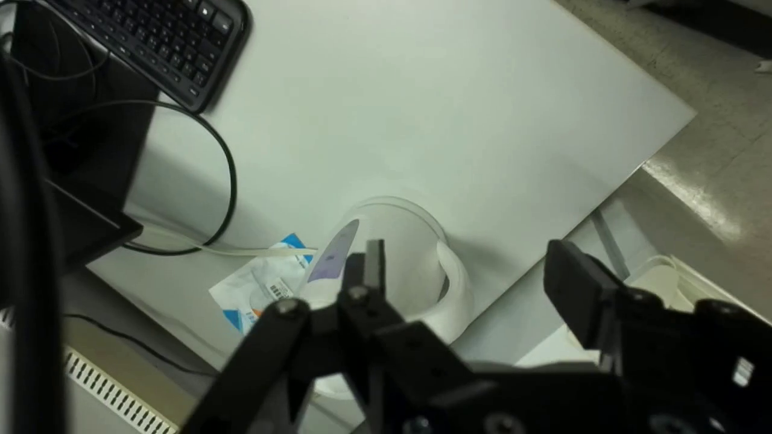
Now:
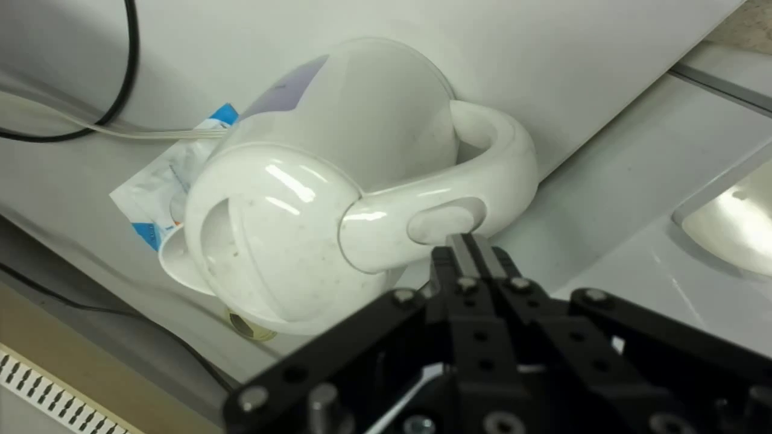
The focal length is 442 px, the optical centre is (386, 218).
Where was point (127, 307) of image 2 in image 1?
[215, 371]
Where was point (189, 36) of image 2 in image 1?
[269, 191]
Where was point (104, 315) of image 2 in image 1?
[201, 378]
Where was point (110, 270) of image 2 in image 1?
[205, 343]
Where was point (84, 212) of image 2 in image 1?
[190, 302]
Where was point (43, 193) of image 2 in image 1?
[162, 288]
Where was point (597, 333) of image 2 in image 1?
on the gripper
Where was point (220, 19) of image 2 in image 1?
[290, 182]
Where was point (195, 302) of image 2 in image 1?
hidden
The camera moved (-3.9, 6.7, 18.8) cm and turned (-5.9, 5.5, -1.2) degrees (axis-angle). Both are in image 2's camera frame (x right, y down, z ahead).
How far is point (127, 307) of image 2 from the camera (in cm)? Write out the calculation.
In image 1: (215, 371)
Lens distortion: small
With the camera's turn undone = (215, 371) rotated by (5.9, -5.5, 1.2) degrees = (167, 323)
Disparity in x = 167 - 127 = 40 px
Pixels from centre = 167 - 386 = -219 px
Depth = (focal length · move right - pixels from centre · move ahead) / disparity = (442 · (-3.9) - (-219) · 18.8) / 40 = (-1723.8 - (-4117.2)) / 40 = 2393.4 / 40 = 59.8 cm
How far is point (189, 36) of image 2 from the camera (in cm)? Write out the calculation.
In image 1: (269, 191)
Lens distortion: small
With the camera's turn undone = (269, 191) rotated by (5.9, -5.5, 1.2) degrees = (222, 140)
Disparity in y = 140 - 36 = 104 px
Pixels from centre = 140 - 218 = -78 px
Depth = (focal length · move down - pixels from centre · move ahead) / disparity = (442 · 6.7 - (-78) · 18.8) / 104 = (2961.4 - (-1466.4)) / 104 = 4427.8 / 104 = 42.6 cm
